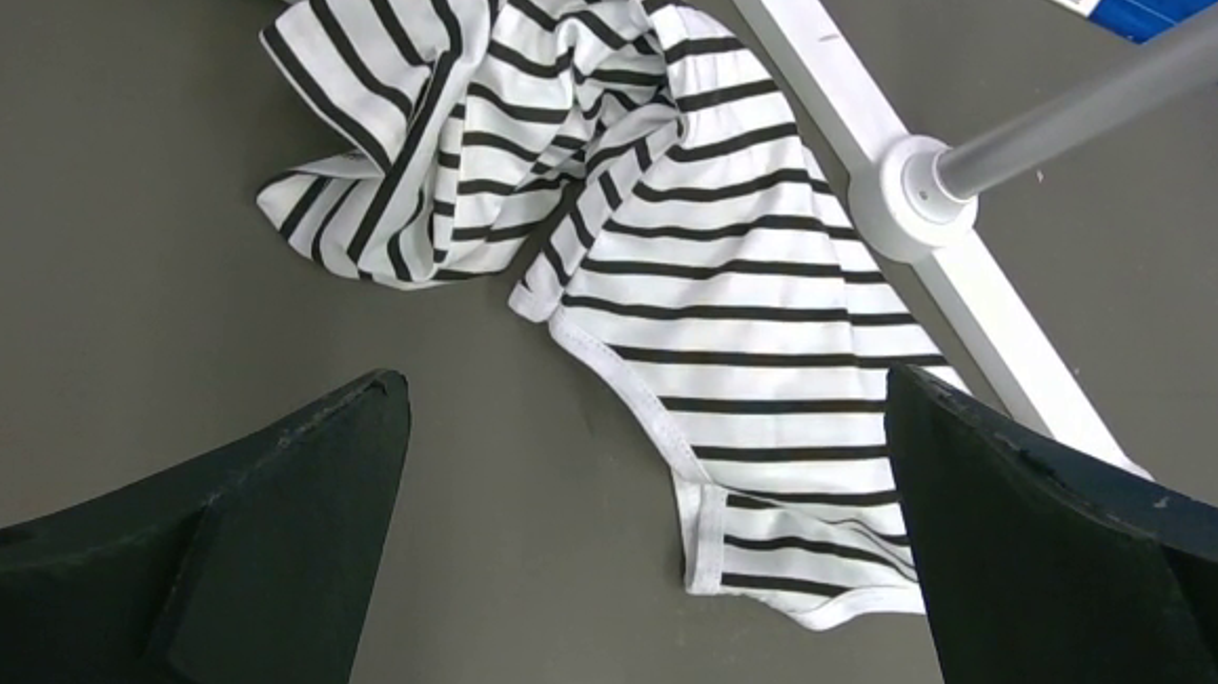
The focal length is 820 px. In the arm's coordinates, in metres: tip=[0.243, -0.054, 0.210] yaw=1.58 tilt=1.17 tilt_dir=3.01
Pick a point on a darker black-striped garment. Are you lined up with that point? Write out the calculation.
Darker black-striped garment: at (493, 81)
Going straight down, the gripper lands at: (500, 456)
Gap right in the image ≈ -0.017 m
Gap up in the image ≈ 0.126 m
Image right, in the arm's axes = (cos(yaw), sin(yaw)) = (cos(1.58), sin(1.58)) = (-0.009, 1.000)
Image up, in the arm's axes = (-sin(yaw), cos(yaw)) = (-1.000, -0.009)
Move = gap right · image right + gap up · image up = -0.017 · (-0.009, 1.000) + 0.126 · (-1.000, -0.009) = (-0.126, -0.018) m
Goal = tip + move = (0.243, -0.054) + (-0.126, -0.018) = (0.117, -0.072) m
Length of the move = √((-0.126)² + (-0.018)²) = 0.127 m
Lined up (within 0.02 m)? 0.127 ≥ 0.02, so no
